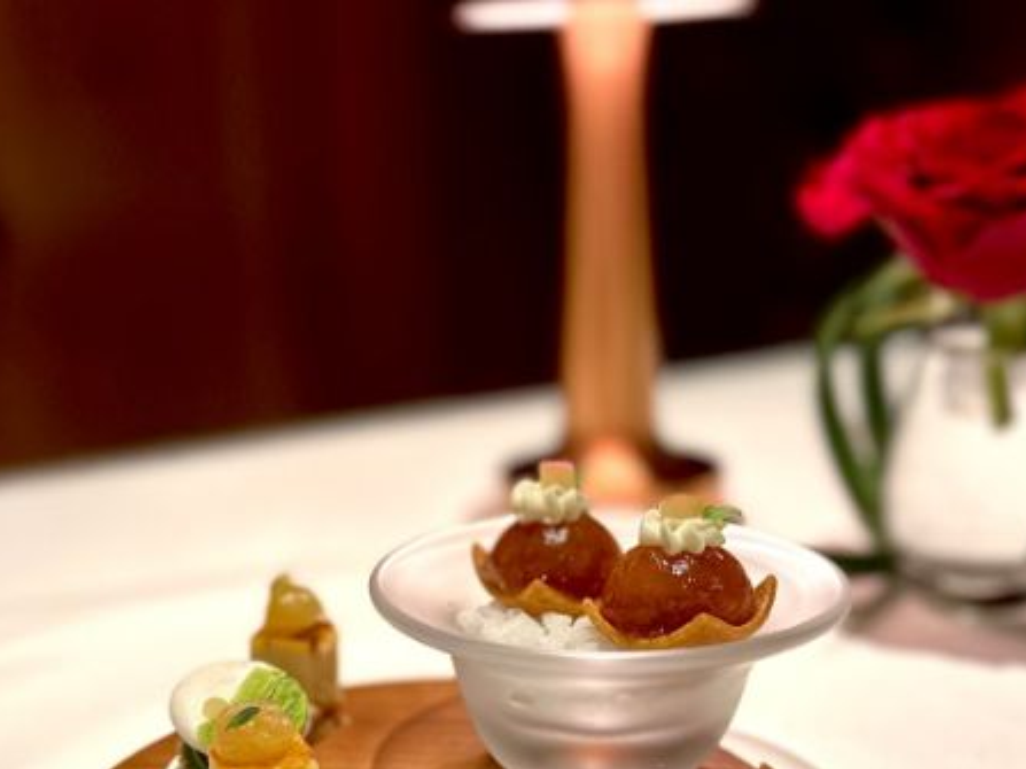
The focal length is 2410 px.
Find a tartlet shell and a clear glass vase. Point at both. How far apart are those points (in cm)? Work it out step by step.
Tartlet shell: pixel (692, 625), depth ≈ 53.7 cm
Clear glass vase: pixel (988, 469), depth ≈ 70.4 cm
Offset in the image plane ≈ 10.8 cm
Depth offset = 70.4 - 53.7 = 16.7 cm
Total distance = sqrt(offset in the image plane^2 + depth offset^2) = sqrt(10.8^2 + 16.7^2) = 19.9 cm
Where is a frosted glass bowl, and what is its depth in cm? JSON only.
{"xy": [600, 689], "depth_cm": 53.2}
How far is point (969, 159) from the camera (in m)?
0.657
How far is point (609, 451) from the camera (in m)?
0.835
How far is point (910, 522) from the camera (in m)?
0.721
